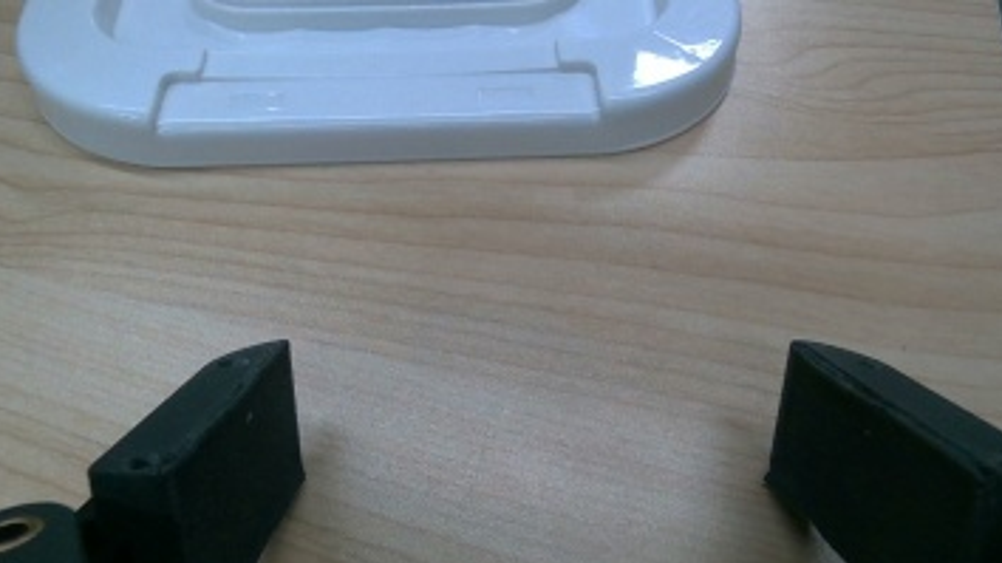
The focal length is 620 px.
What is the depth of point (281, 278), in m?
0.121
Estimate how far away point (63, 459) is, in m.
0.103
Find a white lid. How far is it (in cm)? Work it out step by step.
Location: (375, 77)
Endpoints: (32, 83), (728, 83)
Size in pixels = 728 - 32 = 696 px
True size ≈ 15.2 cm
Depth = focal length * true size / size in pixels = 620 * 15.2 / 696 = 13.5 cm
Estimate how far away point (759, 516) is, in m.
0.099
